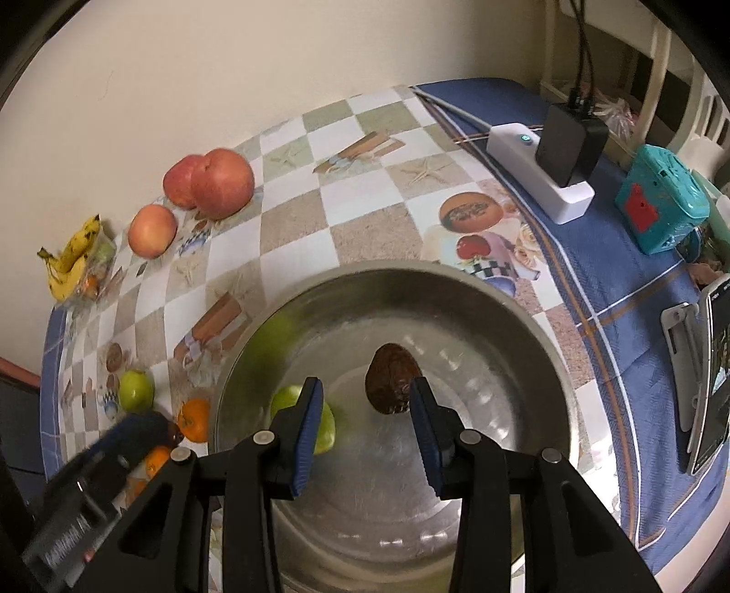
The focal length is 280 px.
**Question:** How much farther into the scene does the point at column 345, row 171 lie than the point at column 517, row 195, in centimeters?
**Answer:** 5.6 cm.

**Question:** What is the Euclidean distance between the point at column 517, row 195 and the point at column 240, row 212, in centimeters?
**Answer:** 28.3 cm.

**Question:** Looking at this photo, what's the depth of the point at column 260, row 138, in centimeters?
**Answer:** 32.6 cm.

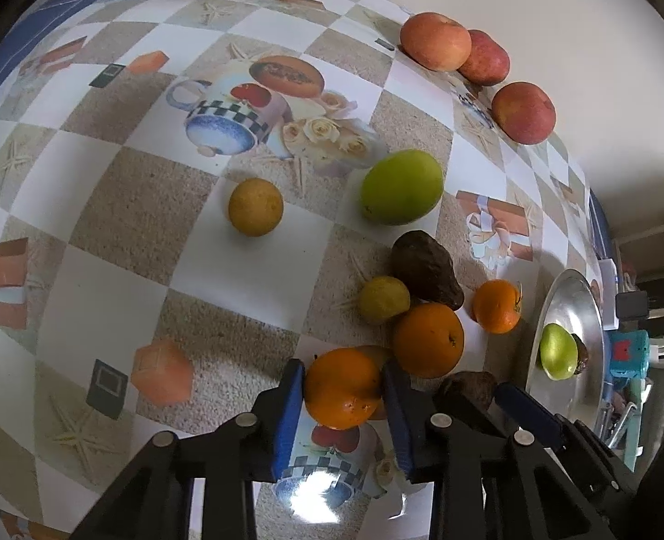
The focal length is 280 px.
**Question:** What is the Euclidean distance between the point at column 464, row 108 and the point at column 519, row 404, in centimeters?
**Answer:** 25.7 cm.

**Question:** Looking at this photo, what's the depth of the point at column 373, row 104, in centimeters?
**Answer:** 17.6 cm.

